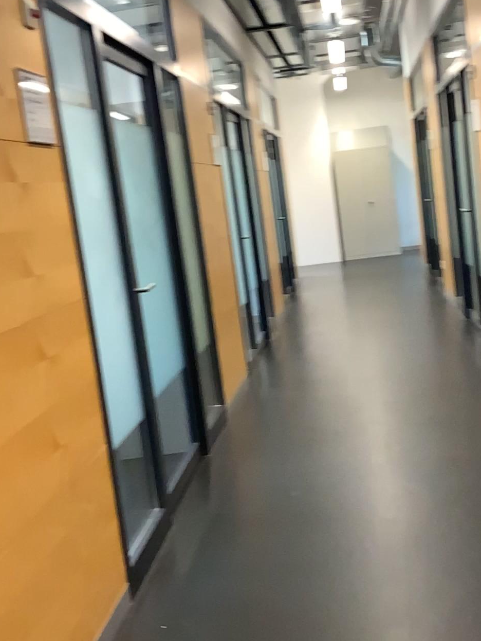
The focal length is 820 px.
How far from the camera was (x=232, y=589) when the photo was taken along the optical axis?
2871 millimetres

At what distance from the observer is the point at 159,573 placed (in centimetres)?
308

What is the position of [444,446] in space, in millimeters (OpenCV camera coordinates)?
(1000, 620, 4003)

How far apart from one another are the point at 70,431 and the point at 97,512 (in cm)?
33

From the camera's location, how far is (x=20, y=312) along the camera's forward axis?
88.5 inches

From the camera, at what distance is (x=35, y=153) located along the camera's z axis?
8.06 feet

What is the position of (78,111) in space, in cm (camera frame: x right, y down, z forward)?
(-59, -77, 304)

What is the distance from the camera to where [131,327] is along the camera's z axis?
338 cm

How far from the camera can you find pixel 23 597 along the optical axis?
2100 mm

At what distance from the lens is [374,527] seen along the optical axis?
3195 mm

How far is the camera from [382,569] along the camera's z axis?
9.33ft

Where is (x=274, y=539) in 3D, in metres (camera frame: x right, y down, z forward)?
(0.13, 0.85, 3.23)

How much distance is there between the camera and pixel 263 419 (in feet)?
16.1
